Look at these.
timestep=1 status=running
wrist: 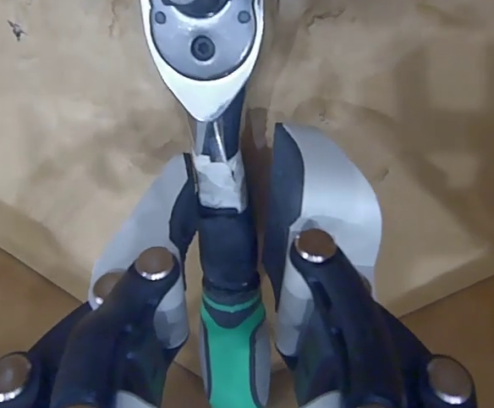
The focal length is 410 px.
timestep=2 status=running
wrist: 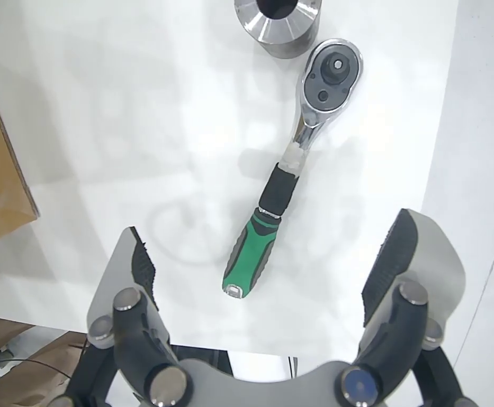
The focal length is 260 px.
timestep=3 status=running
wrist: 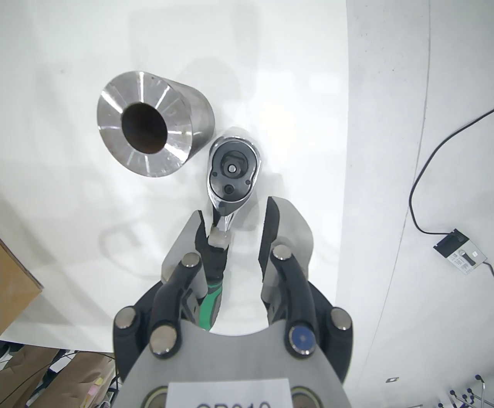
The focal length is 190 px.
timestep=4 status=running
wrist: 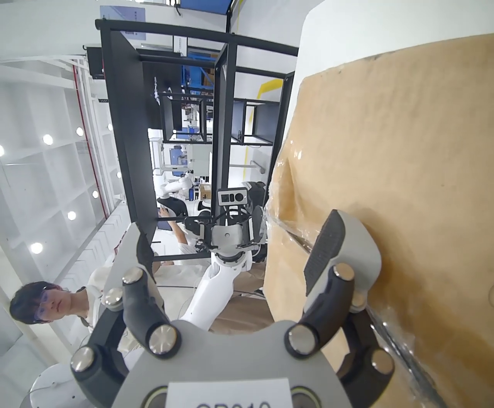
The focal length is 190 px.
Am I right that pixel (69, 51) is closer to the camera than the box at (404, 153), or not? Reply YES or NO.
NO
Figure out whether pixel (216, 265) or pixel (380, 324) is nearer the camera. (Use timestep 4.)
pixel (380, 324)
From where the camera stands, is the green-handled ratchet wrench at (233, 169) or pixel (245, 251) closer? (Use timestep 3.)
the green-handled ratchet wrench at (233, 169)
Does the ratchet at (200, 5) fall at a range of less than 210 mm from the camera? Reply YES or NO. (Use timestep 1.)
YES
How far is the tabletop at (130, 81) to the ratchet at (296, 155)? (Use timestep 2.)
approximately 132 mm
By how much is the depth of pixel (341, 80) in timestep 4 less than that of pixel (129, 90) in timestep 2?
92 mm
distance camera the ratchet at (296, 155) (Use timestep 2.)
approximately 167 mm
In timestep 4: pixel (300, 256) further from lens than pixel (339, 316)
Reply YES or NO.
YES
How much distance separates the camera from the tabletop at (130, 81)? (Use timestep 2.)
approximately 192 mm
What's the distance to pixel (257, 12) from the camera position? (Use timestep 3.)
approximately 87 mm
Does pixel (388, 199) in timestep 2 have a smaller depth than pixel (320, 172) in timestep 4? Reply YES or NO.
NO
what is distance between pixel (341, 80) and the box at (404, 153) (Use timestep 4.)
approximately 60 mm
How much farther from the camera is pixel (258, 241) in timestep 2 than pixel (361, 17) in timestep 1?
82 mm
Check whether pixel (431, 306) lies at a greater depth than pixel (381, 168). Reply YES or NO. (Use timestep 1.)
YES
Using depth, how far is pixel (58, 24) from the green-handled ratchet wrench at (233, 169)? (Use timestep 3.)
approximately 130 mm
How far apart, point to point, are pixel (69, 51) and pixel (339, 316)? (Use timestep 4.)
approximately 3986 mm
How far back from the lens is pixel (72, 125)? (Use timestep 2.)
approximately 219 mm
